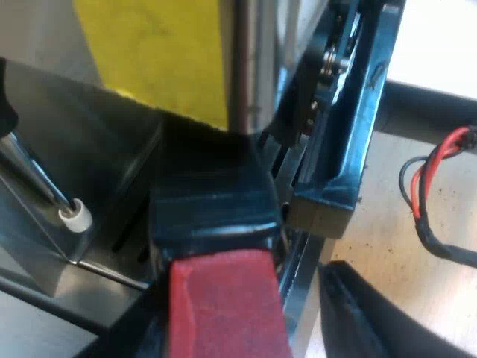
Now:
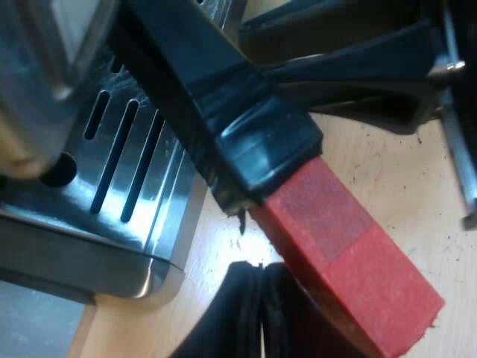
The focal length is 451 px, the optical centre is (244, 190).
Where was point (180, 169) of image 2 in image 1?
[304, 257]
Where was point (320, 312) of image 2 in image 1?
on the gripper
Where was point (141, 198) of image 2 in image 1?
hidden
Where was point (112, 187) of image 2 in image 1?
hidden
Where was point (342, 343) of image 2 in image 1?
on the gripper
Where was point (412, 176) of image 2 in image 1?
out of view
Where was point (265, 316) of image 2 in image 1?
on the gripper
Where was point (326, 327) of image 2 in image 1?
on the gripper
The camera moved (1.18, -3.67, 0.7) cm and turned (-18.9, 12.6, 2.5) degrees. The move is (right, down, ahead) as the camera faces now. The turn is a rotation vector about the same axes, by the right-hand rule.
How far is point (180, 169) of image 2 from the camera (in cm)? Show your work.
Same point in image 1: (304, 257)
Lens distortion: small
Without the rotation = (304, 257) rotated by (18.9, -12.6, -2.5) degrees = (203, 106)
Parallax in y = 106 − 169 = -63 px
Pixels from centre = 106 − 190 = -84 px
Depth = (focal length × move down − pixels from centre × move ahead) / parallax = (451 × (-3.67) − (-84) × 0.7) / (-63) = (-1655.17 − (-58.8)) / (-63) = -1596.37 / (-63) = 25.3 cm
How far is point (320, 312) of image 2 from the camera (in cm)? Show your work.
Same point in image 1: it moves with the camera, so can't triangulate
Depth ≈ 8.8 cm
